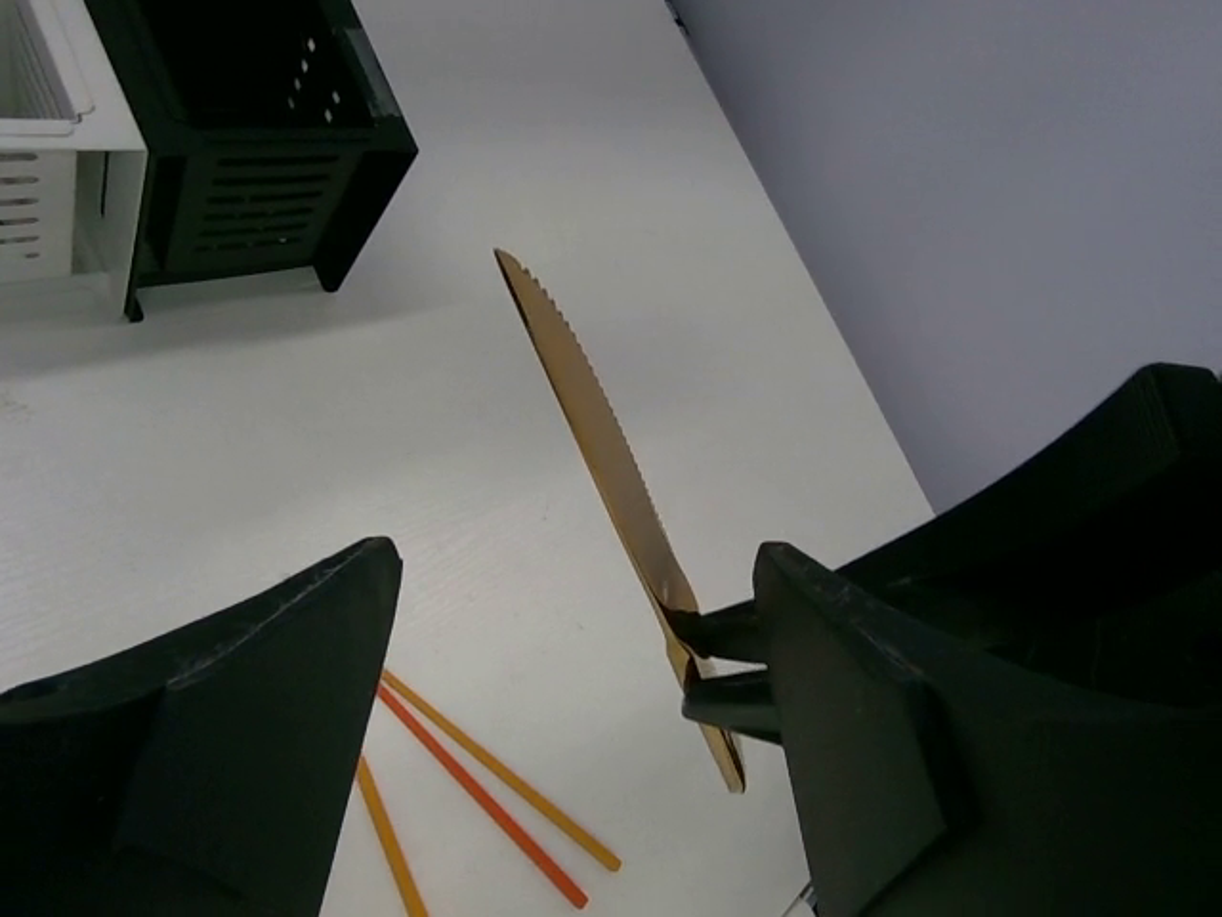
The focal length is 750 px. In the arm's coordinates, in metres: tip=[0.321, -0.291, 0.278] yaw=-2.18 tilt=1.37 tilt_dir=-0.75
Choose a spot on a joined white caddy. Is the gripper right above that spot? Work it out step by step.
Joined white caddy: at (37, 191)
Going straight down, the gripper lands at: (273, 702)
Gap right in the picture ≈ -0.134 m
Gap up in the picture ≈ 0.157 m
Picture right, in the arm's axes = (cos(yaw), sin(yaw)) = (cos(-2.18), sin(-2.18)) = (-0.572, -0.820)
Picture up, in the arm's axes = (-sin(yaw), cos(yaw)) = (0.820, -0.572)
Move = gap right · picture right + gap up · picture up = -0.134 · (-0.572, -0.820) + 0.157 · (0.820, -0.572) = (0.205, 0.020) m
Target = tip + move = (0.321, -0.291) + (0.205, 0.020) = (0.526, -0.271) m
Length of the move = √(0.205² + 0.020²) = 0.206 m
Lined up (within 0.02 m)? 0.206 ≥ 0.02, so no
